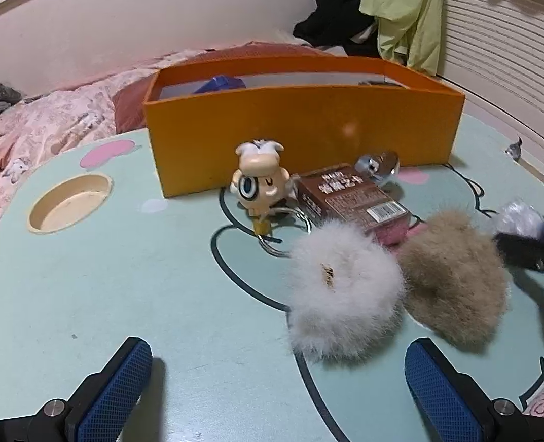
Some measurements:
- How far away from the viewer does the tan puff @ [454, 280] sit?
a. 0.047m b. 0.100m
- b. 0.100m
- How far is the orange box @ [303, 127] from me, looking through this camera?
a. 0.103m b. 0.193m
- b. 0.193m
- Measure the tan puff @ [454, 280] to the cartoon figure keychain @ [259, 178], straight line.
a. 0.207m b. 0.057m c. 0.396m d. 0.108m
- d. 0.108m
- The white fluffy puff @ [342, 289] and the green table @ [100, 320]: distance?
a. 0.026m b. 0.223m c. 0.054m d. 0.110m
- d. 0.110m
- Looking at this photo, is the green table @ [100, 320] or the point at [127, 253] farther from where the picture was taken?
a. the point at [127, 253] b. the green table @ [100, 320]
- a. the point at [127, 253]
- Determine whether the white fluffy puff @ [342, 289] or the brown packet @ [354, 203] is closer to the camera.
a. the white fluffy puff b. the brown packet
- a. the white fluffy puff
